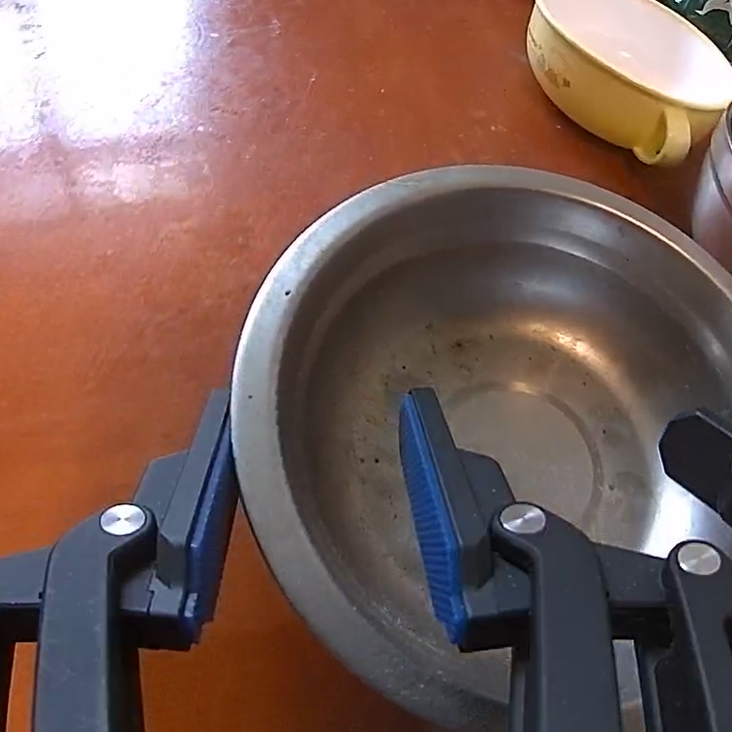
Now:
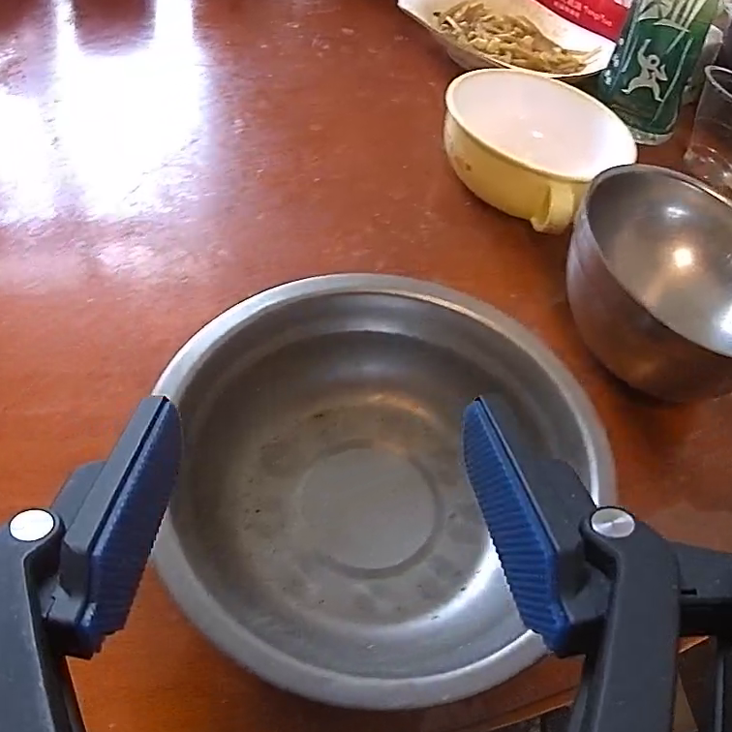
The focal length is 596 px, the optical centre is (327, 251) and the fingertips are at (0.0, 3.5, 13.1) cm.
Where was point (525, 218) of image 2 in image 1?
[627, 147]
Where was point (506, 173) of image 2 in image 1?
[615, 93]
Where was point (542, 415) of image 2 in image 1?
[725, 360]
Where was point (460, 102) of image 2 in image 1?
[551, 7]
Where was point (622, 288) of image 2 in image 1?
out of view
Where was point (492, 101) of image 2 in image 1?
[578, 10]
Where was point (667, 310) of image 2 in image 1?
out of view
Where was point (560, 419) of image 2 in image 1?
out of view
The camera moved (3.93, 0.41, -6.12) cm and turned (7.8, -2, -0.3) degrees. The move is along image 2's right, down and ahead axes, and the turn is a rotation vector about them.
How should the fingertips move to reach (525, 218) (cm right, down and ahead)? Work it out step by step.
In image 1: (627, 147)
Lens distortion: too large to triangulate
Depth by eye ≈ 30.7 cm
Right of the camera ≈ 10.6 cm
Down from the camera ≈ -1.8 cm
Offset = (right, down, depth) - fingertips = (10.6, -1.8, 30.7) - (0.0, 3.5, 13.1) = (10.6, -5.3, 17.6) cm
Between the fingers? no
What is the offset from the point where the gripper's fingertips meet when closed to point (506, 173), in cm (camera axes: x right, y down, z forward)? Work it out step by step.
In image 1: (615, 93)
Lens distortion: too large to triangulate
Depth by eye ≈ 28.7 cm
Right of the camera ≈ 9.0 cm
Down from the camera ≈ -3.9 cm
Offset = (right, down, depth) - fingertips = (9.0, -3.9, 28.7) - (0.0, 3.5, 13.1) = (9.0, -7.4, 15.6) cm
Between the fingers? no
